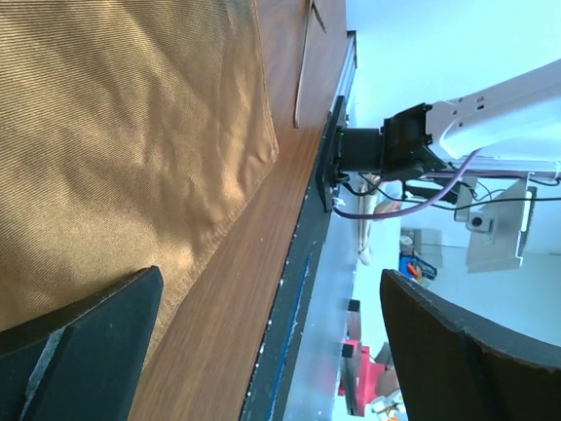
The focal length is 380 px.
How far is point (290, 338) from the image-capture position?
15.08 inches

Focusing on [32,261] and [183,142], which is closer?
[32,261]

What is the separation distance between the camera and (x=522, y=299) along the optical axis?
277.2 centimetres

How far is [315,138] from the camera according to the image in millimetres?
464

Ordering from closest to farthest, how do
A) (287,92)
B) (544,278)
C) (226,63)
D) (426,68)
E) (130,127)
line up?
(130,127)
(226,63)
(287,92)
(426,68)
(544,278)

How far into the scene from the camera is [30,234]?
108 millimetres

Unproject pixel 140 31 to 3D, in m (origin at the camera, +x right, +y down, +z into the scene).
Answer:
(-0.054, -0.069, 0.147)

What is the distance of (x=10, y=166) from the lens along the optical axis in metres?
0.10

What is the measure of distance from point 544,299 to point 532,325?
221mm

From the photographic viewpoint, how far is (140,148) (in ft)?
0.49

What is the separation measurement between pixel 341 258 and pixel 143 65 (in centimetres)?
61.7

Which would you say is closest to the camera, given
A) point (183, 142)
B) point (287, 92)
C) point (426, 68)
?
point (183, 142)

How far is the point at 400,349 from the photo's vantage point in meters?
0.12

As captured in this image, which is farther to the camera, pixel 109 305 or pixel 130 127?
pixel 130 127

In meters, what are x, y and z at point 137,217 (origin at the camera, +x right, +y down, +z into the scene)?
(-0.057, 0.003, 0.152)

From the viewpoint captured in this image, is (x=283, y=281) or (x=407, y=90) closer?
(x=283, y=281)

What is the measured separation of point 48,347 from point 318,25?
0.44 m

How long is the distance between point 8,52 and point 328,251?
510 mm

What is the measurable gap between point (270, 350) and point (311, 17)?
33.6 centimetres

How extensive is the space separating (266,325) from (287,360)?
76 millimetres

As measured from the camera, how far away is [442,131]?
44.5cm

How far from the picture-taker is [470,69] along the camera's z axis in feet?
2.31

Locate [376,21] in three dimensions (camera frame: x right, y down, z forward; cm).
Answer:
(17.5, -34.3, 68.5)
